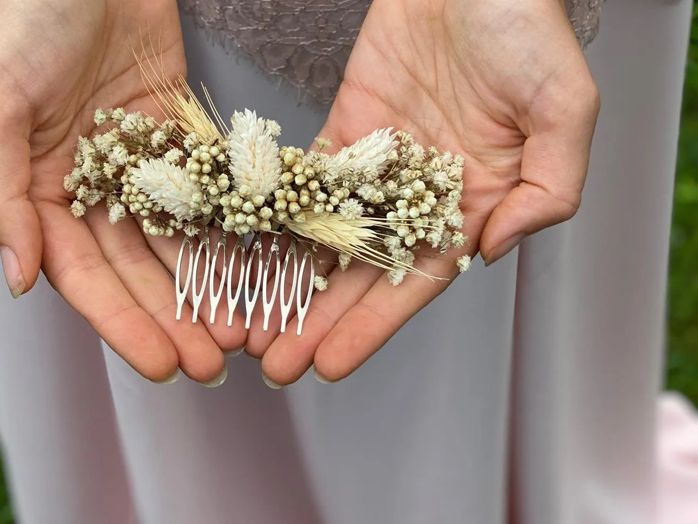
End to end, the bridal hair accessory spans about 5 in.
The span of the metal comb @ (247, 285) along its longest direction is 2 in.
